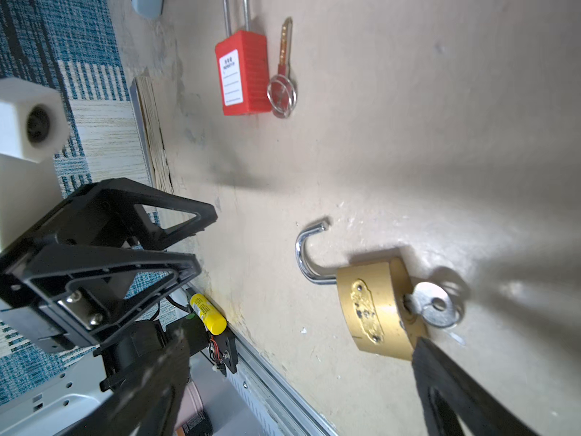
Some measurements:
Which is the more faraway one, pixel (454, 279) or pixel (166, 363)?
I think pixel (454, 279).
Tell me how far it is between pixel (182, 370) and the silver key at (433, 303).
10.9 cm
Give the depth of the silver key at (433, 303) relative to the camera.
That's 11.2 cm.
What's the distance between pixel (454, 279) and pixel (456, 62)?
Straight line: 8.3 cm.
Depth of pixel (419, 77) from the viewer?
9.8 cm from the camera.
